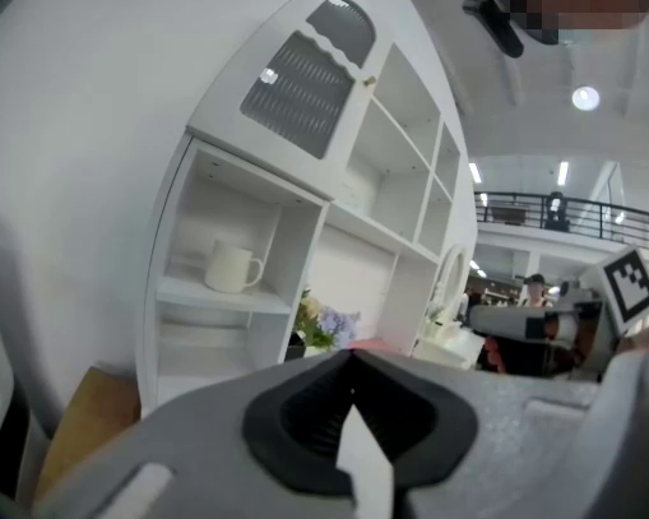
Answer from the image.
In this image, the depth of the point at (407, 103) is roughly 701 millimeters.
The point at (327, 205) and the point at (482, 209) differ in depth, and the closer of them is the point at (327, 205).
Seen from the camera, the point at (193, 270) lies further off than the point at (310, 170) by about 84 millimeters.
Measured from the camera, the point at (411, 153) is 637 millimeters away.
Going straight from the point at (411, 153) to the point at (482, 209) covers 4869 millimeters.
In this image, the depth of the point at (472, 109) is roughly 2578 millimeters.
